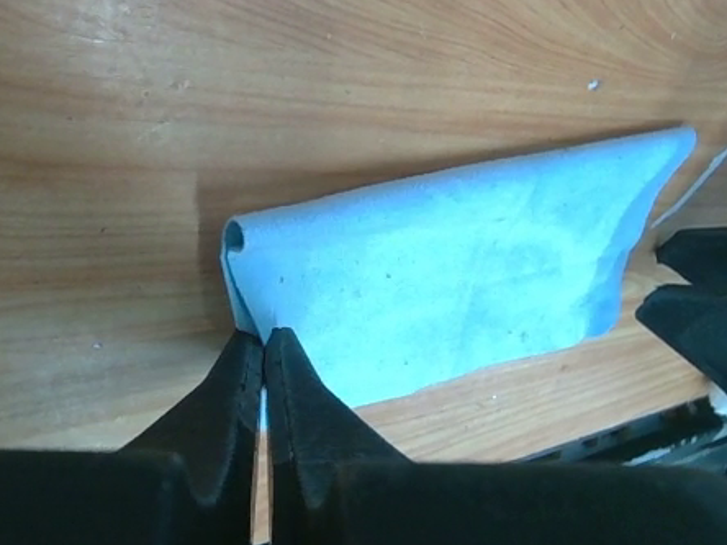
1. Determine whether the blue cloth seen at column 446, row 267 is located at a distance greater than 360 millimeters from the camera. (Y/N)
N
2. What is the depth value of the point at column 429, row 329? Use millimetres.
182
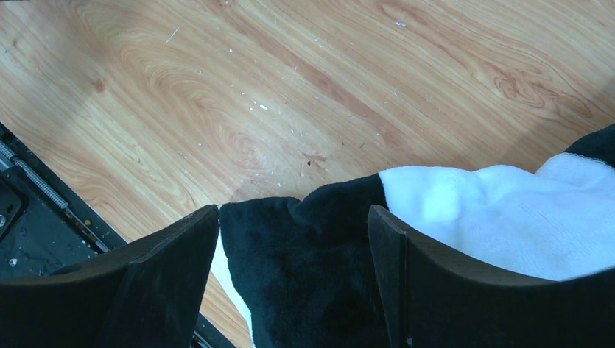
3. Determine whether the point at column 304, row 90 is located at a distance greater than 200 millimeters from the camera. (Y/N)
Y
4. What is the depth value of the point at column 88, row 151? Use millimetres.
357
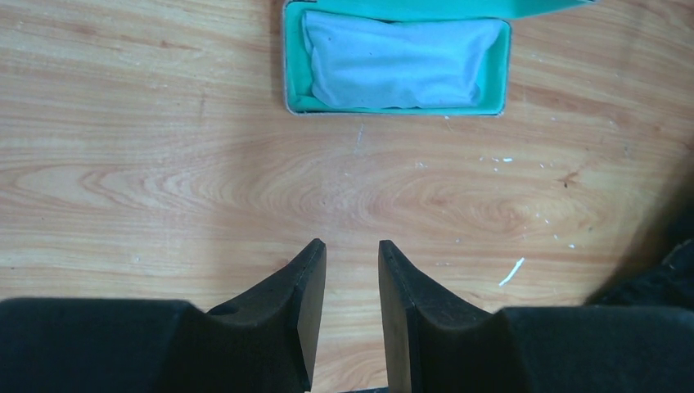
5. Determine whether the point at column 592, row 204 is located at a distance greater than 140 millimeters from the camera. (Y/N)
Y
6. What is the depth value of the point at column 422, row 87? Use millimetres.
247
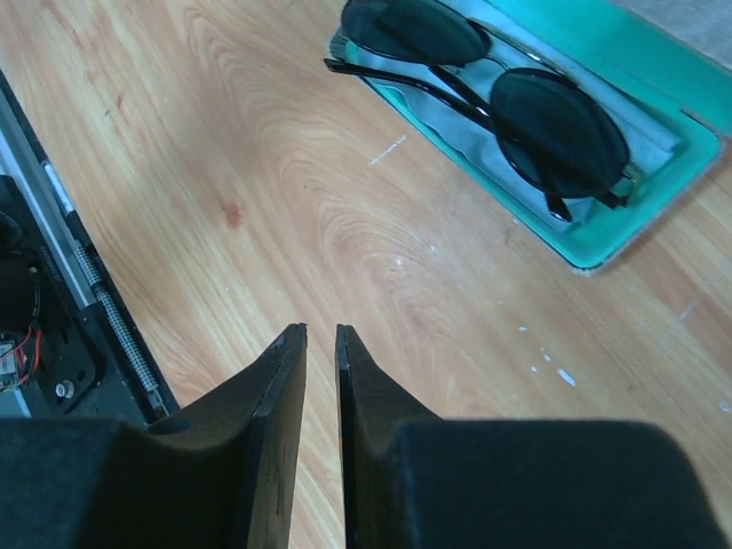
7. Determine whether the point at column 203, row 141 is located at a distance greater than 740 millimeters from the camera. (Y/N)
N
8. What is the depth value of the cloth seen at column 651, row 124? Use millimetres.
184
